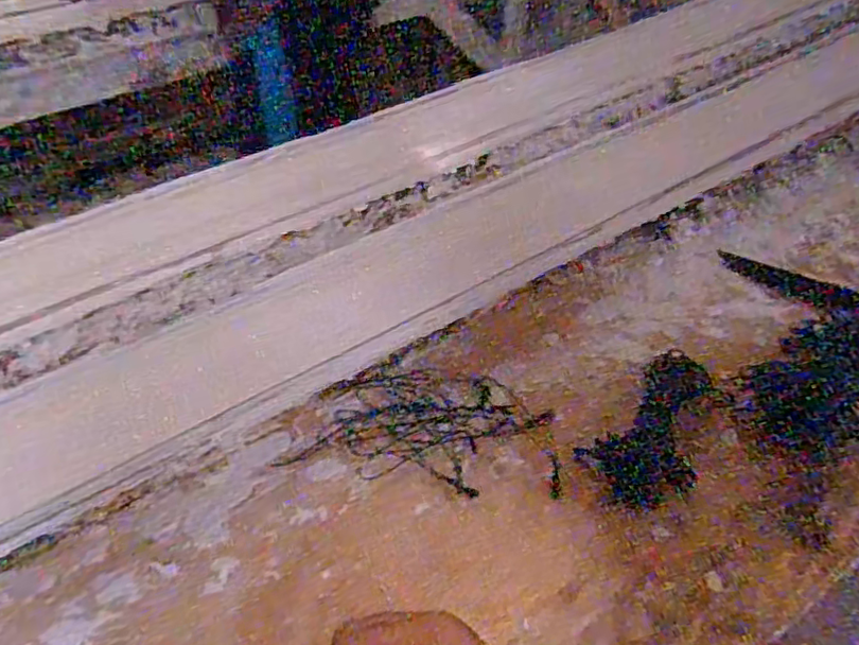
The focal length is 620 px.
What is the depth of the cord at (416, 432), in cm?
46.7
